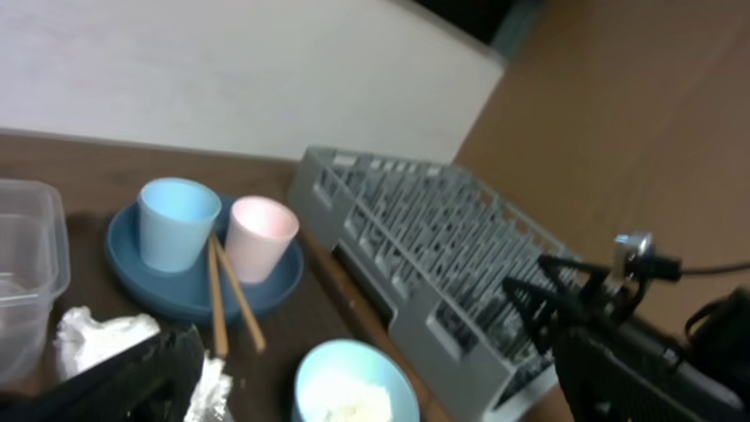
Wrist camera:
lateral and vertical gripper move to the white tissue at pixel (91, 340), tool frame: Left by 206 millimetres, down by 131 millimetres.
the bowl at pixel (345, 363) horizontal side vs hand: Left.
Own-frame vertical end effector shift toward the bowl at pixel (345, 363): Down.
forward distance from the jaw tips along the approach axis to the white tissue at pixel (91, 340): 132 millimetres.
